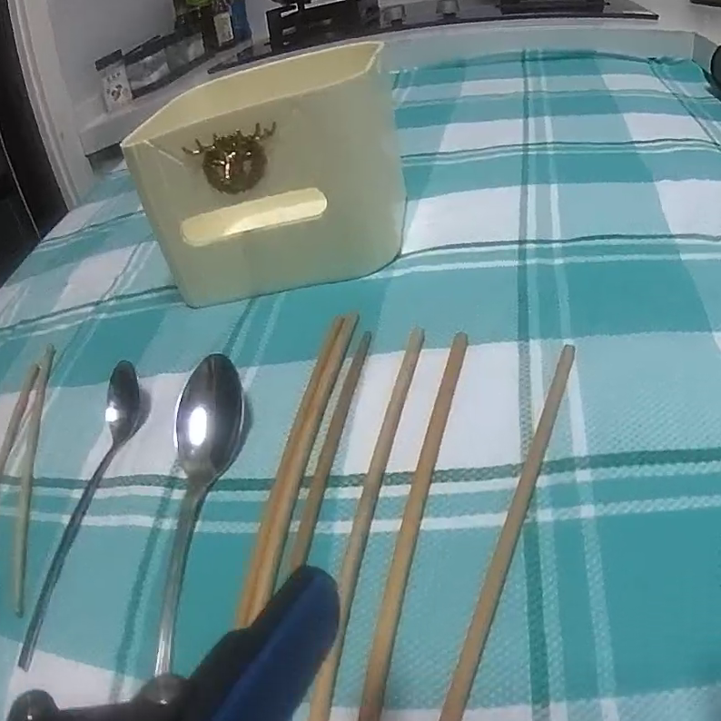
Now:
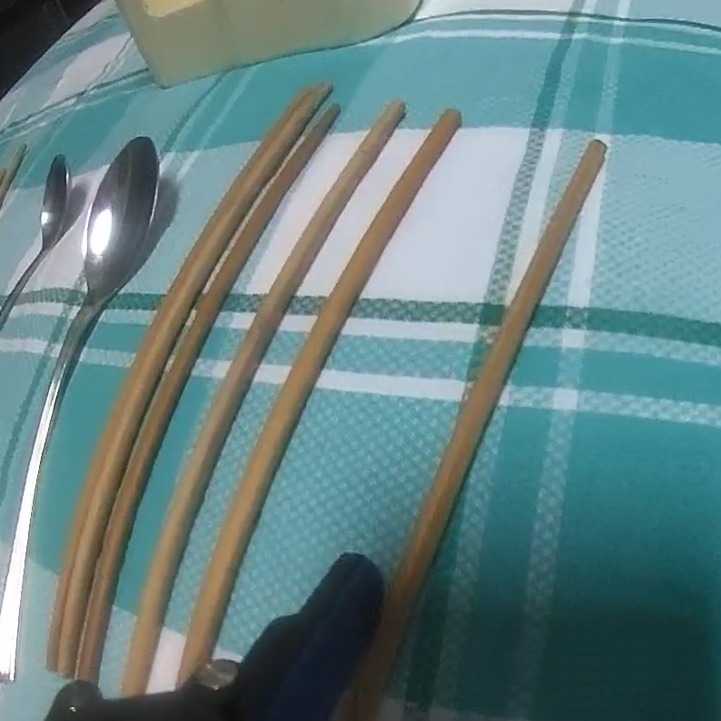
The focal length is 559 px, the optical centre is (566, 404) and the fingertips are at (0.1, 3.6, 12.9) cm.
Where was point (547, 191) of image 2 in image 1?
[542, 384]
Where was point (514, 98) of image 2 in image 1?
[500, 319]
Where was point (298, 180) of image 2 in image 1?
[357, 390]
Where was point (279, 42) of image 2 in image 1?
[299, 274]
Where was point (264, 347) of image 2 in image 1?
[373, 508]
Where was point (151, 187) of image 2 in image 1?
[237, 395]
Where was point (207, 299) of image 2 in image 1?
[314, 479]
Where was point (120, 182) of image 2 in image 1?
[208, 391]
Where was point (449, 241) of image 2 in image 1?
[486, 426]
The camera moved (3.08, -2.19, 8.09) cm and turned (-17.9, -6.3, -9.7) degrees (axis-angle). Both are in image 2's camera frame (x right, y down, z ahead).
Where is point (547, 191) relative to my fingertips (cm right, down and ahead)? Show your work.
Same point in image 1: (542, 384)
Lens distortion: small
Without the rotation = (542, 384) rotated by (17.9, 6.3, 9.7) degrees = (624, 203)
Disparity in x = 624 - 547 = 77 px
Pixels from centre = 624 - 566 = 58 px
Depth = (focal length * move right - pixels from centre * move ahead) / disparity = (559 * 3.08 - 58 * 8.09) / 77 = (1721.72 - 469.22) / 77 = 1252.5 / 77 = 16.3 cm
Right of the camera: about -0.6 cm
Down from the camera: about -6.5 cm
Offset = (right, down, depth) - fingertips = (-0.6, -6.5, 16.3) - (0.1, 3.6, 12.9) = (-0.7, -10.1, 3.4) cm
Between the fingers? no
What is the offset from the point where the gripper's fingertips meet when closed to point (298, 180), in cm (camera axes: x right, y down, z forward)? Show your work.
Same point in image 1: (357, 390)
Lens distortion: too large to triangulate
Depth by eye: about 16.9 cm
Right of the camera: about -9.4 cm
Down from the camera: about -7.9 cm
Offset = (right, down, depth) - fingertips = (-9.4, -7.9, 16.9) - (0.1, 3.6, 12.9) = (-9.5, -11.5, 4.0) cm
Between the fingers? no
